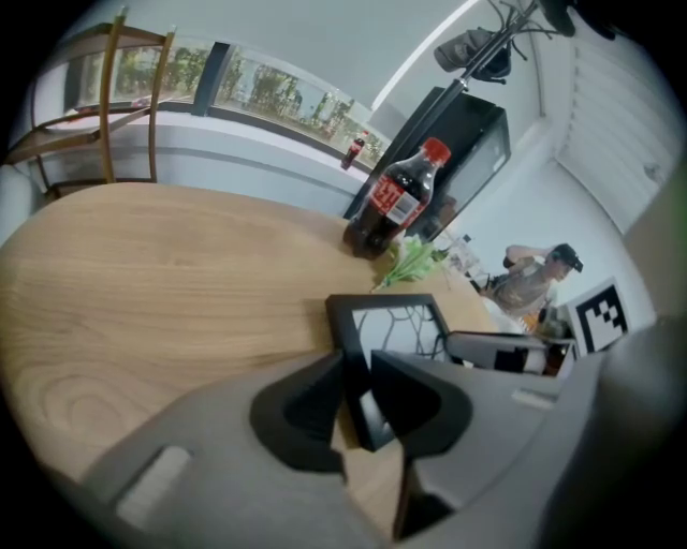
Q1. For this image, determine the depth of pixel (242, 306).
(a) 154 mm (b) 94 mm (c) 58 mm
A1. (b) 94 mm

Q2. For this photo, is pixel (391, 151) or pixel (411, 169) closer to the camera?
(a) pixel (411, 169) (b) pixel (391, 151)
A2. (a) pixel (411, 169)

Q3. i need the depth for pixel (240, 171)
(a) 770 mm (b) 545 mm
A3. (b) 545 mm

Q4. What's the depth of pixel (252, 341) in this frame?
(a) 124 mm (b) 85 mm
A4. (b) 85 mm

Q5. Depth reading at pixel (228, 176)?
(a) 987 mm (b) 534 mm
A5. (b) 534 mm

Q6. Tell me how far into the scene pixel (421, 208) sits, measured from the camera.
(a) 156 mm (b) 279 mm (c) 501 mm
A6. (a) 156 mm

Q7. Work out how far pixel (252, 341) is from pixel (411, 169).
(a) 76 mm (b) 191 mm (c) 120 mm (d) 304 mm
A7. (b) 191 mm

